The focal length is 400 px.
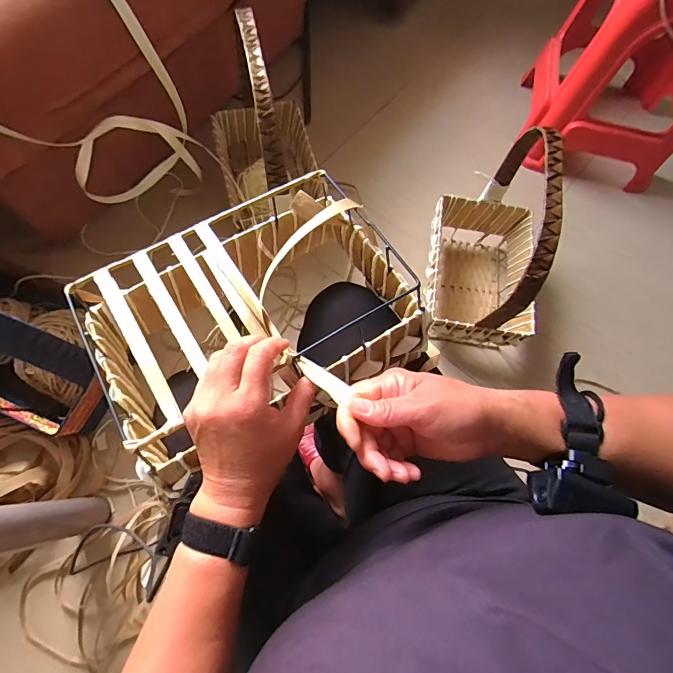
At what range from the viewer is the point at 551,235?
642 millimetres

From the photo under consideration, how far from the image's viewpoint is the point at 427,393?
0.293 meters

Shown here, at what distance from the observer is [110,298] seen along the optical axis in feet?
1.247

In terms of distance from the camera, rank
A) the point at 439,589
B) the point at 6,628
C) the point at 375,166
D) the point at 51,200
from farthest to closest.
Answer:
the point at 375,166
the point at 51,200
the point at 6,628
the point at 439,589

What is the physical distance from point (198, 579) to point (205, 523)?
36mm

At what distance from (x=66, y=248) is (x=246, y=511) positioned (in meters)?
1.087

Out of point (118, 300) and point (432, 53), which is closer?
point (118, 300)

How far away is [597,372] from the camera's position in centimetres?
102.3

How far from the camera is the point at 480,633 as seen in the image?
215 millimetres

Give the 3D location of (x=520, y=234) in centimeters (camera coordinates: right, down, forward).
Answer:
(47.5, -26.4, 102.4)

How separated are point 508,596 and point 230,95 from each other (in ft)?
4.515

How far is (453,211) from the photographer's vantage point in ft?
3.400

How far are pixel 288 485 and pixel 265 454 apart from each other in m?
0.187

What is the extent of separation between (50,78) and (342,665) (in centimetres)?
90.4

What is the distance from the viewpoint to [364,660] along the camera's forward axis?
222 mm

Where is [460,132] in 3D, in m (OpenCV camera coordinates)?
(0.418, -0.689, 1.341)

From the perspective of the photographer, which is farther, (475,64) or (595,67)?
(475,64)

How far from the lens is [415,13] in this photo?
4.403ft

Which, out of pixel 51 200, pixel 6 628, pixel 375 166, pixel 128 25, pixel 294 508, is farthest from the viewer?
pixel 375 166

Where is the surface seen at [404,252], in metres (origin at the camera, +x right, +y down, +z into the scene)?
(0.190, -0.234, 1.105)

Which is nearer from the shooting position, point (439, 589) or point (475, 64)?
point (439, 589)

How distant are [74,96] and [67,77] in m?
0.033

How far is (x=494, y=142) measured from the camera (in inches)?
50.68
